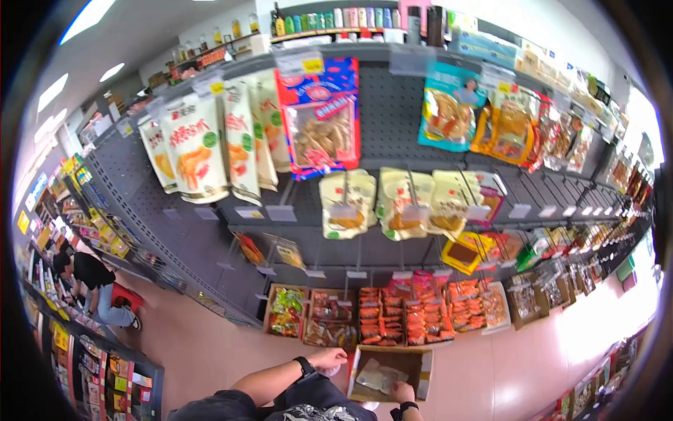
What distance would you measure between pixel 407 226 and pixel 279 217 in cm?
37.2

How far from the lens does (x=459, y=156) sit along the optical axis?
56.7 centimetres

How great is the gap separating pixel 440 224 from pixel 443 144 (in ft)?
0.856

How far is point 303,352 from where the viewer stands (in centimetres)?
110.9

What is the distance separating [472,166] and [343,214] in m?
0.435

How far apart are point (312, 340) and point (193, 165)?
1.179m

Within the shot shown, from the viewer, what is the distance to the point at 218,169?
0.417 m

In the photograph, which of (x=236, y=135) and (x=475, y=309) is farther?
(x=475, y=309)

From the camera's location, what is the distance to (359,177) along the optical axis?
567 millimetres

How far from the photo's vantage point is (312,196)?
0.738m

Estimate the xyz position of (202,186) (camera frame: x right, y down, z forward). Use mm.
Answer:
(-316, -69, 414)

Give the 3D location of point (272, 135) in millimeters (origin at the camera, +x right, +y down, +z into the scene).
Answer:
(-151, -178, 434)

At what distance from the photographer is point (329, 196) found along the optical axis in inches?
22.75

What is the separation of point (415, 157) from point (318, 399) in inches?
28.02

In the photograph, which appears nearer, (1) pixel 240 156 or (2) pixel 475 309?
(1) pixel 240 156

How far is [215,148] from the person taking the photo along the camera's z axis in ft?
1.295

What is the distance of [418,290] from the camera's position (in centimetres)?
104.7

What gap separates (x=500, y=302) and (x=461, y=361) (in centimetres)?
53.8

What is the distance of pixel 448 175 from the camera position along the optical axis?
0.549 m

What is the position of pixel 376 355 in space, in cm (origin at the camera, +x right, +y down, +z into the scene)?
(17.3, 67.4, 88.3)
